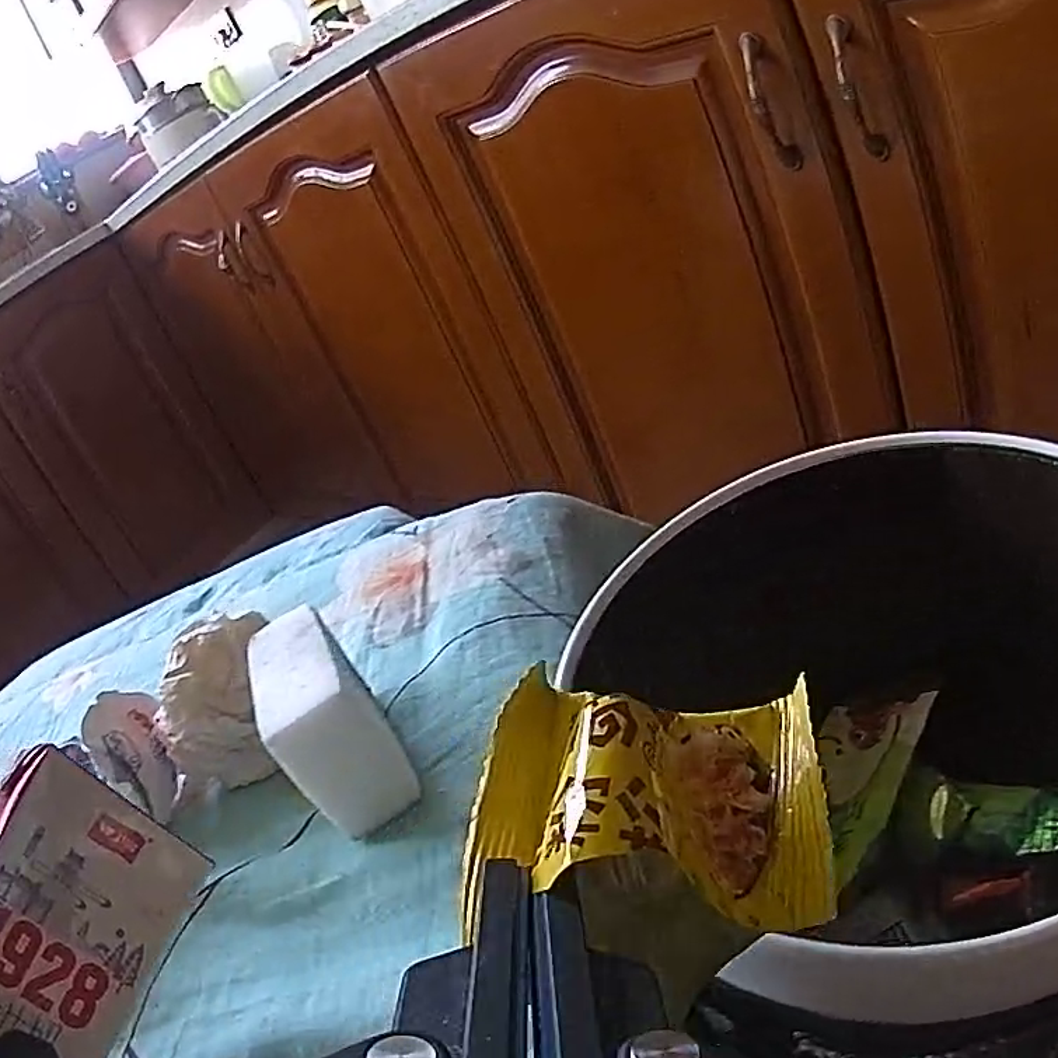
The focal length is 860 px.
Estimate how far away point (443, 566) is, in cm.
36.7
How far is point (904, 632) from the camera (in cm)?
29.1
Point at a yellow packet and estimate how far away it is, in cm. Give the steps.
Location: (585, 777)
Endpoints: (473, 806), (825, 794)
Apparent span = √((825 - 473)² + (806 - 794)²) = 352 px
Physical span ≈ 5.5 cm
Depth = focal length × physical span / apparent span = 860 × 5.5 / 352 = 13.4 cm
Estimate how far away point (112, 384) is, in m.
1.386
